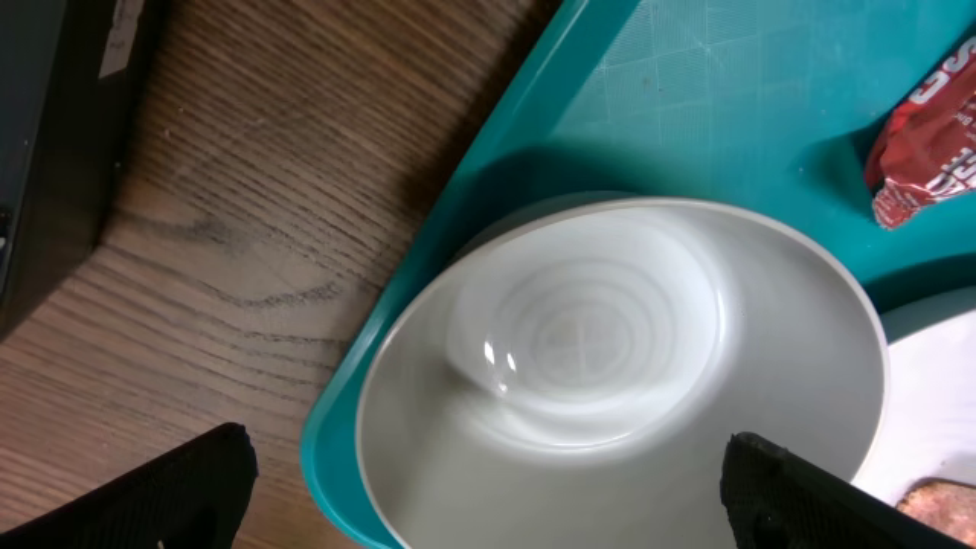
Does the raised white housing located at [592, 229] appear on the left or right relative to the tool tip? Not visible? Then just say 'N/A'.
N/A
How far does the hand have to reach forward to get level with the small white bowl located at [580, 328] in mm? Not visible? Then just say 'N/A'.
58mm
If I want the fingers aimed exactly at the red sachet located at [924, 145], how do I shift them without going forward in mm? Not visible? Then just say 'N/A'.
right: 107mm, then up: 48mm
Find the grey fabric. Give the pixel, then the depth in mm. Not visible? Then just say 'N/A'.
N/A
